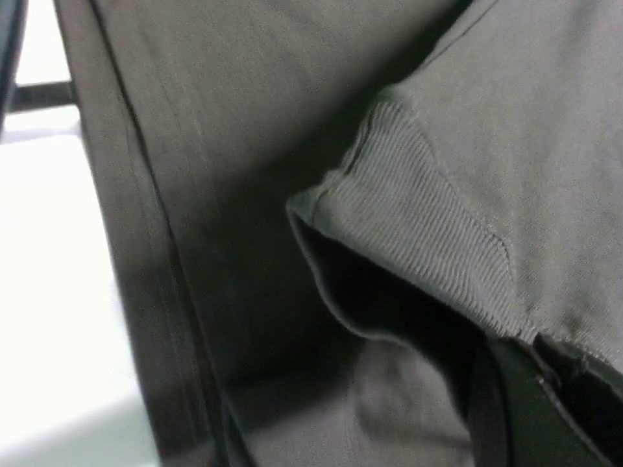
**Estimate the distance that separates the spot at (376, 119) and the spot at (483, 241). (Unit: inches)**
2.0 inches

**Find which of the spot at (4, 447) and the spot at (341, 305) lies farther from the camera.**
the spot at (4, 447)

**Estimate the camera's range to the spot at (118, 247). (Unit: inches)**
8.5 inches

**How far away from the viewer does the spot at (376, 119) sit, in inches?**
7.2 inches

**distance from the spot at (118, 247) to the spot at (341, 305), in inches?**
4.0 inches

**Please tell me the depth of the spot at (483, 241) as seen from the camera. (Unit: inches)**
7.3 inches

